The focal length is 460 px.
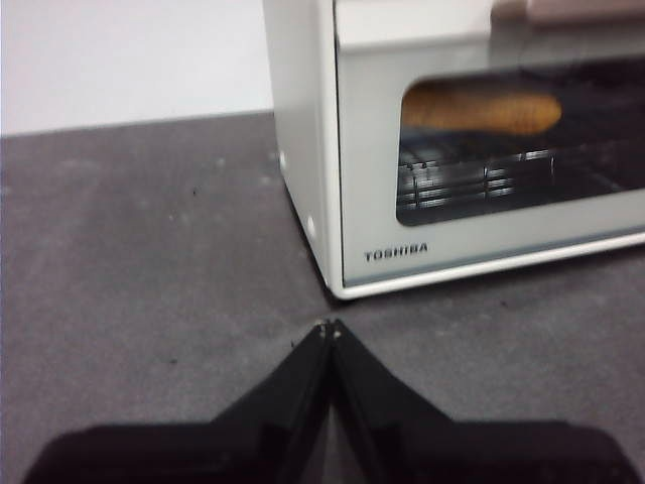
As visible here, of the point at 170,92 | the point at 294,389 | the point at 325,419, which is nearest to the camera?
the point at 294,389

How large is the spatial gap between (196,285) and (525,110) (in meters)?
0.250

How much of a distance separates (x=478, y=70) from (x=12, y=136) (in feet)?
2.233

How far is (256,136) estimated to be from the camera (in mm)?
611

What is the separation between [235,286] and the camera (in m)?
0.339

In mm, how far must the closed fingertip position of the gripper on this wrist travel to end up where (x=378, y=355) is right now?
161

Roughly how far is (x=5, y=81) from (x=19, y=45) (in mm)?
55

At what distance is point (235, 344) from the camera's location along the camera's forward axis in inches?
11.39

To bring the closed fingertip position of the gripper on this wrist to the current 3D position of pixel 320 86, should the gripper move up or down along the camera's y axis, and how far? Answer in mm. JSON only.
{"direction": "up", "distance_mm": 103}

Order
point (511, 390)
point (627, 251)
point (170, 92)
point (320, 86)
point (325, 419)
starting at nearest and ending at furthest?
point (325, 419) < point (320, 86) < point (511, 390) < point (627, 251) < point (170, 92)

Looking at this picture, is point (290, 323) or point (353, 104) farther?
point (290, 323)

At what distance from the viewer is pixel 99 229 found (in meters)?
0.418

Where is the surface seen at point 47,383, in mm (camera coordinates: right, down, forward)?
(-165, 82, 268)

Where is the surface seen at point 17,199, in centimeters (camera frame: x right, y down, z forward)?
(-32.4, -4.5, 47.7)

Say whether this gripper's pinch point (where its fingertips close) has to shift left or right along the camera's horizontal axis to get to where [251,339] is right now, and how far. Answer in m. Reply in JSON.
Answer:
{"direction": "left", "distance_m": 0.051}

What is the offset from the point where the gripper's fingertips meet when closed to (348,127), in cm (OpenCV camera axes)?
(0.8, -8.7, 10.3)

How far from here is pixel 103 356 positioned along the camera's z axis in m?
0.285

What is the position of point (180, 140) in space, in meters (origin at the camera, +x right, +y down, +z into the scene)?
(-0.197, -0.135, 0.608)

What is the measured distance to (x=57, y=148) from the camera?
0.600 meters

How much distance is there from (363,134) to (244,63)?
51.8cm

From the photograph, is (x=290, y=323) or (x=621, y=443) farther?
(x=290, y=323)

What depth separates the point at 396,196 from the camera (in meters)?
0.257

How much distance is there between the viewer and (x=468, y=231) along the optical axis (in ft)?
0.931

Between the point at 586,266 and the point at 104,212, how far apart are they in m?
0.424

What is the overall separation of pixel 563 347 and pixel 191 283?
0.837 feet

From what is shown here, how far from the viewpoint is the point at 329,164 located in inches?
9.26

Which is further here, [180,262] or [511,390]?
[180,262]
